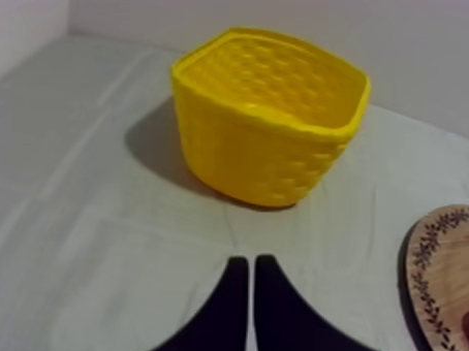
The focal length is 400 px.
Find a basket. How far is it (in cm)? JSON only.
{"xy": [260, 135], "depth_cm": 35.5}
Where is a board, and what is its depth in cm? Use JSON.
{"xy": [458, 269], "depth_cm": 40.7}
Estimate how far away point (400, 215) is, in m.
0.475
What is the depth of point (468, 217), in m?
0.479
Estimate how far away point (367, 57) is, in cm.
65.7
